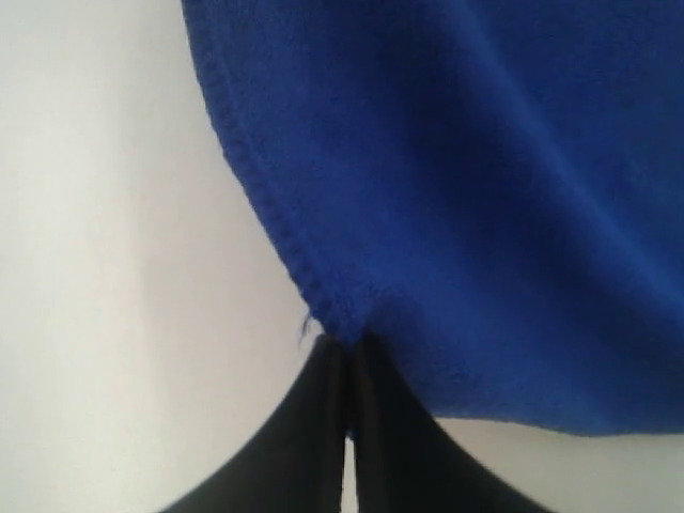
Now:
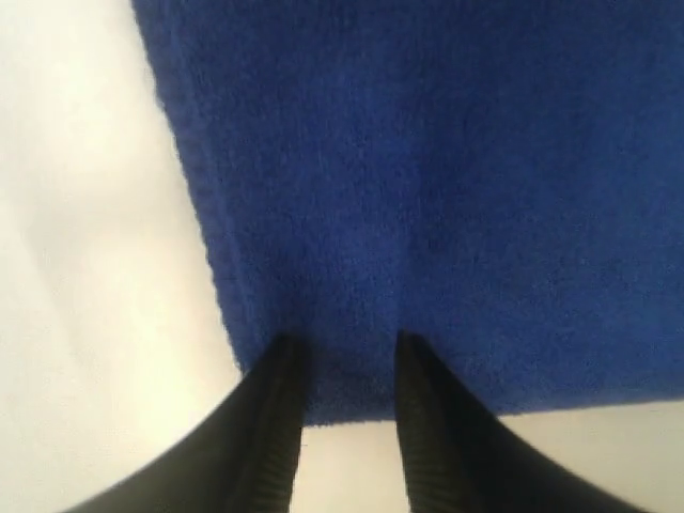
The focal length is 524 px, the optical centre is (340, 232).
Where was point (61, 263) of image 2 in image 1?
[94, 382]
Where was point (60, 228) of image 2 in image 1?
[99, 355]
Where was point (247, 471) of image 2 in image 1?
on the gripper
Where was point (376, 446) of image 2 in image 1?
out of view
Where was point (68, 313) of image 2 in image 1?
[92, 422]
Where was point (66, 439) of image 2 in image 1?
out of view
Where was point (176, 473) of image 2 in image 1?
on the gripper
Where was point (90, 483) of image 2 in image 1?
out of view
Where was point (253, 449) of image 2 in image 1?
on the gripper
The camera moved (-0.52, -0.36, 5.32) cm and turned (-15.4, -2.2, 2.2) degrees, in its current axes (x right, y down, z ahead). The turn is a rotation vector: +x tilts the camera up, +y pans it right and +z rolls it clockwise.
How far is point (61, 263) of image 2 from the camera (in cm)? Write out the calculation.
Same point in image 1: (94, 382)
Lens distortion: small
Without the rotation = (94, 382) rotated by (15.4, 2.2, -2.2) degrees = (130, 244)
Shift in x = 130 − 61 = 69 px
Pixels from centre = 130 − 340 = -210 px
Depth = (focal length × move right − pixels from centre × move ahead) / shift = (524 × (-0.52) − (-210) × 5.32) / 69 = (-272.48 − (-1117.2)) / 69 = 844.72 / 69 = 12.2 cm
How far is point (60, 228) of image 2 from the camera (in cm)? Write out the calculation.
Same point in image 1: (99, 355)
Lens distortion: small
Without the rotation = (99, 355) rotated by (15.4, 2.2, -2.2) degrees = (131, 219)
Shift in x = 131 − 60 = 71 px
Pixels from centre = 131 − 340 = -209 px
Depth = (focal length × move right − pixels from centre × move ahead) / shift = (524 × (-0.52) − (-209) × 5.32) / 71 = (-272.48 − (-1111.88)) / 71 = 839.4 / 71 = 11.8 cm
